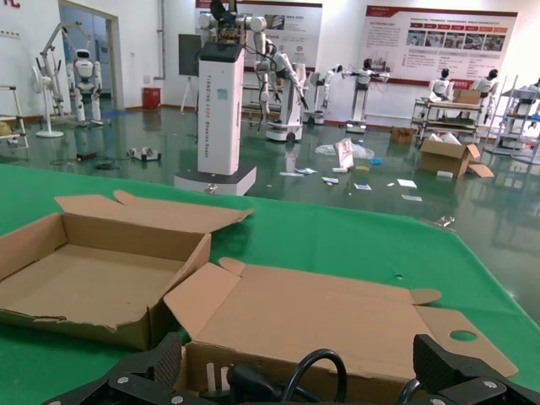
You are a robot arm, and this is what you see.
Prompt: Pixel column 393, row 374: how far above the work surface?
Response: approx. 4.6 centimeters

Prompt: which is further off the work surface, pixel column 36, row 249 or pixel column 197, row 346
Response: pixel column 197, row 346

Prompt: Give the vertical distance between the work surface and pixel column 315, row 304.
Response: approx. 2.4 centimeters

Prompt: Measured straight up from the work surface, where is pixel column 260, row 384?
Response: approx. 4.9 centimeters

